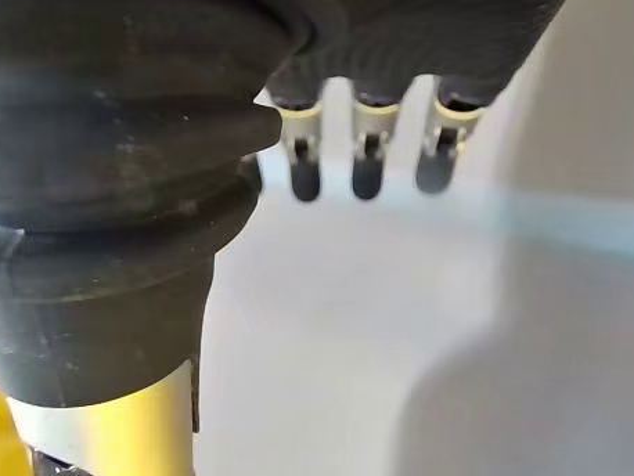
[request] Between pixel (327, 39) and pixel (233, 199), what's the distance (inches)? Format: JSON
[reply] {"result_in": 1.2}
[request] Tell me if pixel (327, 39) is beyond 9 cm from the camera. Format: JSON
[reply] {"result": false}
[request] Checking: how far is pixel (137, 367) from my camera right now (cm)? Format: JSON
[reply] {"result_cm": 7.3}
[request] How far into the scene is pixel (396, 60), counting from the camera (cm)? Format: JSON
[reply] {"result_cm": 8.1}
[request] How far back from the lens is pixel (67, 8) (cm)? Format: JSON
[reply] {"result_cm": 4.3}
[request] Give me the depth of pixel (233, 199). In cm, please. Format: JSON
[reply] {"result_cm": 6.7}
